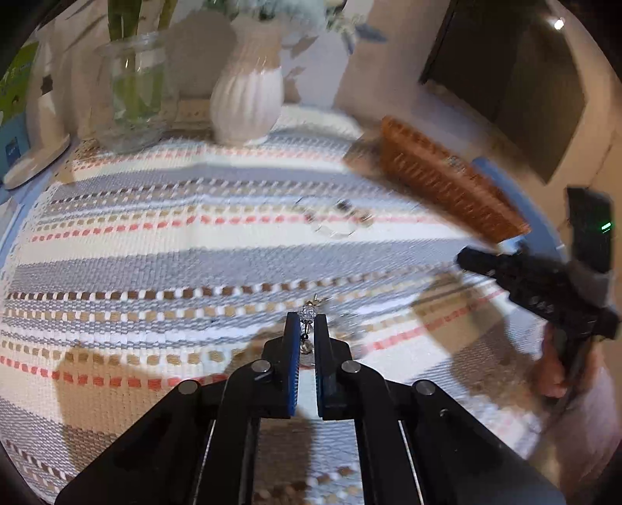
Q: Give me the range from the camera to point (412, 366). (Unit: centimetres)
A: 13.8cm
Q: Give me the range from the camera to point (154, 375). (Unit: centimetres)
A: 9.5cm
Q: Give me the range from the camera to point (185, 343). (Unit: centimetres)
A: 11.2cm
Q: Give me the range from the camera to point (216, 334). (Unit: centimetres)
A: 12.2cm
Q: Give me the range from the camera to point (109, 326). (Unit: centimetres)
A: 10.0cm
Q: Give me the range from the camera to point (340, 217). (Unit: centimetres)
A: 22.2cm
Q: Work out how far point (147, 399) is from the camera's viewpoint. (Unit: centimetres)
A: 8.5cm
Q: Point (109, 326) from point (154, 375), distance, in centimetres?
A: 4.3cm
